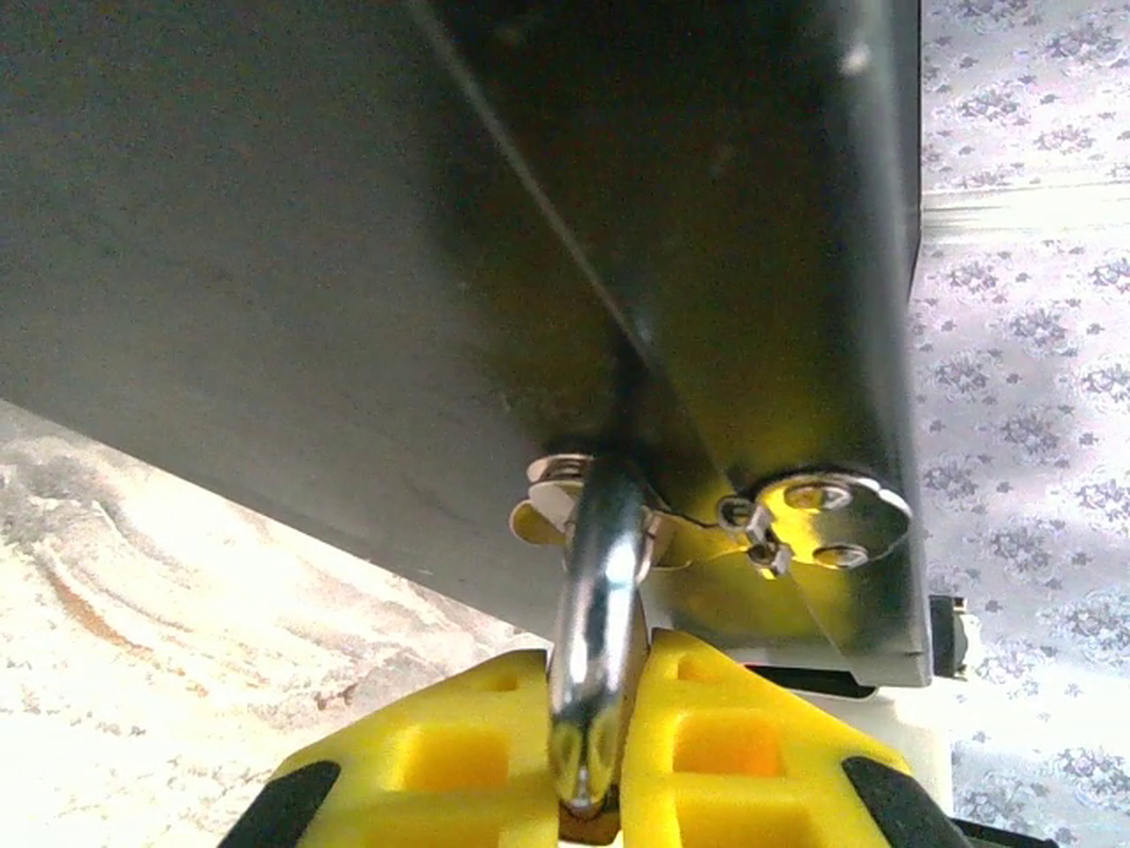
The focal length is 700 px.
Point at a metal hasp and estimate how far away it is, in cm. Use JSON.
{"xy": [606, 555], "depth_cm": 6.0}
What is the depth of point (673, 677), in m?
0.079
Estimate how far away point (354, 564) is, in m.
0.157
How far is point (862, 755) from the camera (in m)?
0.063
